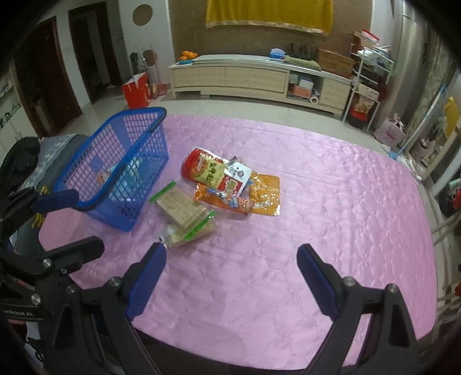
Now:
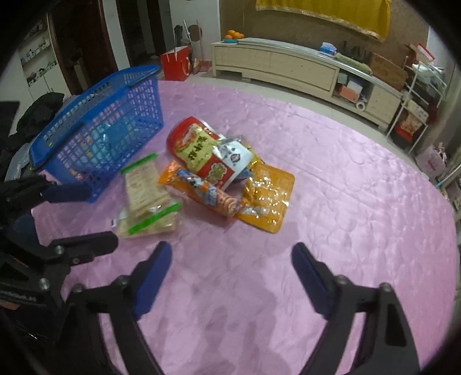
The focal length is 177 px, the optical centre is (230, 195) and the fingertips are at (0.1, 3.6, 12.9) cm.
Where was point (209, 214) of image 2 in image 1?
[233, 213]
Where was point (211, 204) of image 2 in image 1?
[235, 207]
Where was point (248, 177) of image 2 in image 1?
[250, 184]
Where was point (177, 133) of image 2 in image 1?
[190, 163]
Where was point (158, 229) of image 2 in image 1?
[204, 232]
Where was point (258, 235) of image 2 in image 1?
[268, 219]
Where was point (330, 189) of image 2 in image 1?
[303, 180]
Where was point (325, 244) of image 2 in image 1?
[310, 214]
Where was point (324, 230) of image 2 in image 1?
[307, 206]
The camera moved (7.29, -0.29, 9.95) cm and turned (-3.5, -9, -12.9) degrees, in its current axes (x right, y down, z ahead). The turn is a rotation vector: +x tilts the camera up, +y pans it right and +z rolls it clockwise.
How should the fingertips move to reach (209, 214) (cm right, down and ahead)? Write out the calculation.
Match in image 1: (233, 213)
Lens distortion: small
With the camera's turn undone = (233, 213) rotated by (3.5, 9, 12.9) degrees = (258, 206)
Shift in x = 258 − 209 = 49 px
Pixels from centre = 258 − 230 = 28 px
Depth = (focal length × move right − pixels from centre × move ahead) ÷ shift = (177 × 7.29 − 28 × 9.95) ÷ 49 = (1290.33 − 278.6) ÷ 49 = 1011.73 ÷ 49 = 20.6 cm
Right of the camera = (x − centre x) × depth ÷ focal length = (209 − 230) × 20.6 ÷ 177 = -2.4 cm
Down from the camera = (y − centre y) × depth ÷ focal length = (214 − 195) × 20.6 ÷ 177 = 2.2 cm
From the fingertips = (right, down, depth) − fingertips = (-2.4, 2.2, 20.6) − (0.1, 3.6, 12.9) = (-2.5, -1.4, 7.7) cm
Between the fingers? no
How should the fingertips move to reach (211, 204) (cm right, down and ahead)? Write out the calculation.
Match in image 1: (235, 207)
Lens distortion: small
With the camera's turn undone = (235, 207) rotated by (3.5, 9, 12.9) degrees = (261, 200)
Shift in x = 261 − 211 = 50 px
Pixels from centre = 261 − 230 = 31 px
Depth = (focal length × move right − pixels from centre × move ahead) ÷ shift = (177 × 7.29 − 31 × 9.95) ÷ 50 = (1290.33 − 308.45) ÷ 50 = 981.88 ÷ 50 = 19.6 cm
Right of the camera = (x − centre x) × depth ÷ focal length = (211 − 230) × 19.6 ÷ 177 = -2.1 cm
Down from the camera = (y − centre y) × depth ÷ focal length = (204 − 195) × 19.6 ÷ 177 = 1.0 cm
From the fingertips = (right, down, depth) − fingertips = (-2.1, 1.0, 19.6) − (0.1, 3.6, 12.9) = (-2.2, -2.6, 6.7) cm
Between the fingers? no
